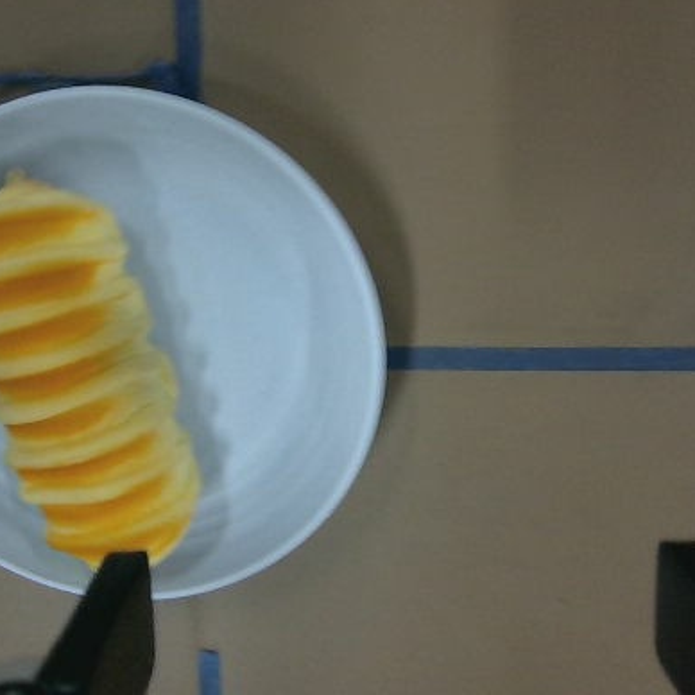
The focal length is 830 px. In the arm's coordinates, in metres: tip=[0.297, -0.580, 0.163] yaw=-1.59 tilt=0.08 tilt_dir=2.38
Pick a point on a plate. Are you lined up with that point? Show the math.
Plate: pixel (251, 269)
Where the gripper would land: (392, 336)
Gap right in the image: about -0.054 m
Gap up in the image: about 0.028 m
Image right, in the arm's axes = (cos(yaw), sin(yaw)) = (cos(-1.59), sin(-1.59)) = (-0.019, -1.000)
Image up, in the arm's axes = (-sin(yaw), cos(yaw)) = (1.000, -0.019)
Move = gap right * image right + gap up * image up = -0.054 * (-0.019, -1.000) + 0.028 * (1.000, -0.019) = (0.029, 0.053) m
Goal = tip + move = (0.297, -0.580) + (0.029, 0.053) = (0.326, -0.527) m
Length of the move = sqrt(0.029^2 + 0.053^2) = 0.060 m
Lined up (within 0.02 m)? 0.060 >= 0.02, so no
